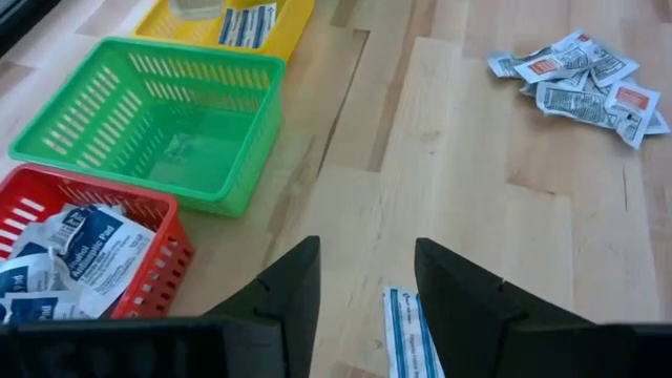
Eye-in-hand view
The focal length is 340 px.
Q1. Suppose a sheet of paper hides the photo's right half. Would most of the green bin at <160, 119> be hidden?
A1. no

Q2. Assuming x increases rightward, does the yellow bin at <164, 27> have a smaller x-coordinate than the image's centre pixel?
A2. yes

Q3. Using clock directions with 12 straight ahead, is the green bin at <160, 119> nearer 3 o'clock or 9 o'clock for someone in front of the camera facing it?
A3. 3 o'clock

